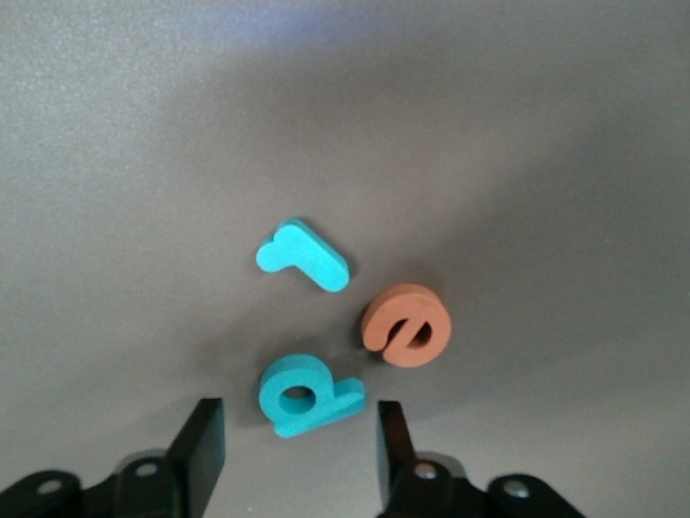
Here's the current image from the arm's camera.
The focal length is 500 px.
From where the picture was taken, pixel (31, 492) is about 10.4cm away.
The camera's distance to pixel (449, 268) comes out to 15.5cm.
distance from pixel (374, 124) to pixel (95, 25) is roughly 7.8cm
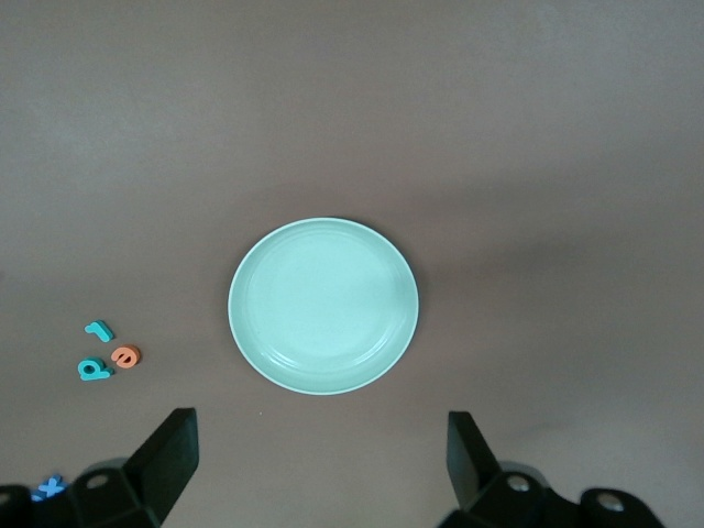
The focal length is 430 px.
From where the picture was taken, pixel (460, 311) is about 48.5cm away.
The camera's distance to pixel (366, 28) comes out to 39.8cm.
distance from pixel (67, 188) to pixel (537, 493) is roughly 47.7cm
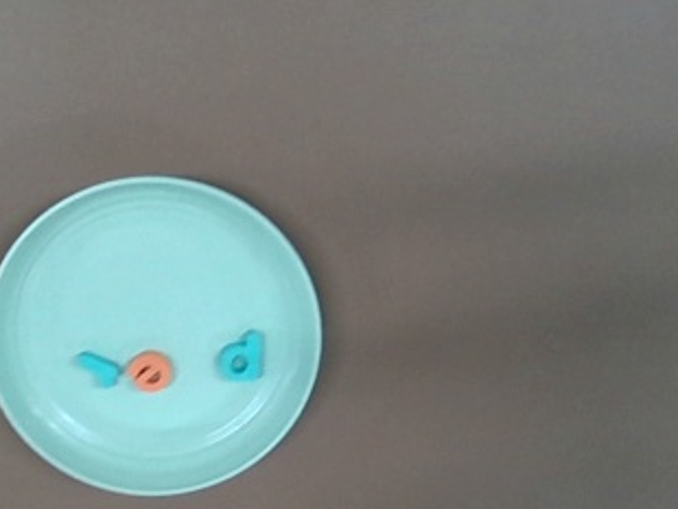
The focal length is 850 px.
From where the picture was taken, pixel (504, 317) is about 55.1cm away.
The camera's distance to pixel (302, 337) comes out to 51.3cm.
distance from pixel (504, 317) to pixel (86, 359) is roughly 26.2cm
